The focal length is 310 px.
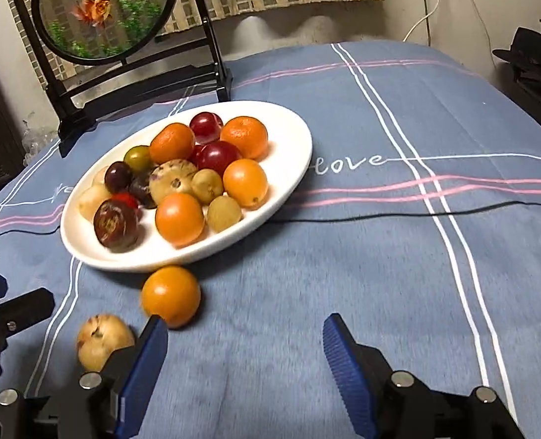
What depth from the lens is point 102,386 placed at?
0.064 meters

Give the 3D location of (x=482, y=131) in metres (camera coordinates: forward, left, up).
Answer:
(0.263, -0.230, 0.099)

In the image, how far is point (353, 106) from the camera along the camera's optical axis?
34.6 centimetres

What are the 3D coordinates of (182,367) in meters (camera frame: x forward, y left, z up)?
(0.159, 0.051, -0.087)

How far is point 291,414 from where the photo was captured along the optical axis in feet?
0.427

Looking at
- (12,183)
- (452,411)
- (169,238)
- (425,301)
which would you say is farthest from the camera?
(12,183)

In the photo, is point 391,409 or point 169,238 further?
point 169,238

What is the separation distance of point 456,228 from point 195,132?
27.3 centimetres

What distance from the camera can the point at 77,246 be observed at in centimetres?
22.3

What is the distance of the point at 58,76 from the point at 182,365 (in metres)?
1.480

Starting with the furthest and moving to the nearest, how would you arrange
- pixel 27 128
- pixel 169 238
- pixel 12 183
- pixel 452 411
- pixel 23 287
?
pixel 27 128, pixel 12 183, pixel 23 287, pixel 169 238, pixel 452 411

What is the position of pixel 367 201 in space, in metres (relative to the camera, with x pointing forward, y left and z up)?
(0.226, -0.074, 0.015)

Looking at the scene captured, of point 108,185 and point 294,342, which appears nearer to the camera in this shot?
point 294,342

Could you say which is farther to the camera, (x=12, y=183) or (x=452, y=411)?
(x=12, y=183)

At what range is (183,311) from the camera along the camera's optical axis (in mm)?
169

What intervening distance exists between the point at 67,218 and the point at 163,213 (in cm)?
12.9

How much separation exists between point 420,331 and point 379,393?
96mm

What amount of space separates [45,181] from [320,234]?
1.560 feet

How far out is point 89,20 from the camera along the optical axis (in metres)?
0.397

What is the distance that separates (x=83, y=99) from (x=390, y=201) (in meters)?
1.450

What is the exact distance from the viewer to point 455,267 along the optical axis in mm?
170

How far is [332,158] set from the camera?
276 millimetres

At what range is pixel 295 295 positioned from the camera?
183 millimetres
